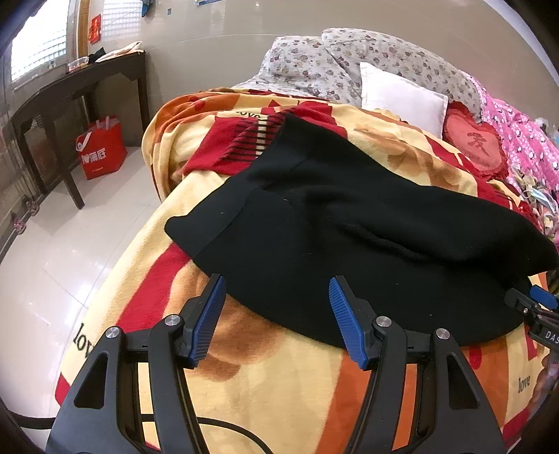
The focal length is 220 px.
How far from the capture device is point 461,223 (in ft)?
0.58

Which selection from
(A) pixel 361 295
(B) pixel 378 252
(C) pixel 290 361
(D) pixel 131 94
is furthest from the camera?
(D) pixel 131 94

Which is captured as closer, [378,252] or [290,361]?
[290,361]

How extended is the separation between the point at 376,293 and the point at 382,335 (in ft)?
0.36

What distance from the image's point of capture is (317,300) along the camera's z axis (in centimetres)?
15.3

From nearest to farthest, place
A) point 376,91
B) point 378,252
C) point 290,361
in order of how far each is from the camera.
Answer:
1. point 290,361
2. point 378,252
3. point 376,91

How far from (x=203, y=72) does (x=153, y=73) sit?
448mm

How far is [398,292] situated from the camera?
169 mm

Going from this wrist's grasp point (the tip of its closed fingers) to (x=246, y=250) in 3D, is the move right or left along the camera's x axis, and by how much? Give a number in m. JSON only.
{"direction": "left", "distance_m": 0.025}

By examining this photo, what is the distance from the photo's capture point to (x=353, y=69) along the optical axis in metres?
0.67

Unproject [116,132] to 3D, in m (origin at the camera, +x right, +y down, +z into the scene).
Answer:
(-1.113, -0.666, 1.068)

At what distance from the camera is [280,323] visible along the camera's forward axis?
0.503 ft

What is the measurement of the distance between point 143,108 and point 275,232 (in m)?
1.71

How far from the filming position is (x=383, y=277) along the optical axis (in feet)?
0.58

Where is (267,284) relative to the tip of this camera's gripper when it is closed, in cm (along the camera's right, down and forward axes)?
(-0.7, 0.7, 2.7)

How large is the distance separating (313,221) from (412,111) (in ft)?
2.41

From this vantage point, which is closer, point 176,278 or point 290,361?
point 290,361

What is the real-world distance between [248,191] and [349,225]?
0.353 ft

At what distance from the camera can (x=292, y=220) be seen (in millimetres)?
190

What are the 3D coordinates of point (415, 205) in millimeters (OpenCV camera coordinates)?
(161, -26, 213)

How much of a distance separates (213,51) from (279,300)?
1437 mm

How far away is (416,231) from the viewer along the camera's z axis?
195 mm

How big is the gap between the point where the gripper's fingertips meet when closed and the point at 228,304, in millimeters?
60

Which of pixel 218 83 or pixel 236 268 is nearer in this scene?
pixel 236 268

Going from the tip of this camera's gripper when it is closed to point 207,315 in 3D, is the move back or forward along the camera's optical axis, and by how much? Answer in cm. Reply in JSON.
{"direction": "back", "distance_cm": 4.7}

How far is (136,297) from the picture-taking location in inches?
6.10

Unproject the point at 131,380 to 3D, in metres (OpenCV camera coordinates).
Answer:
(-0.055, 0.058, 0.051)
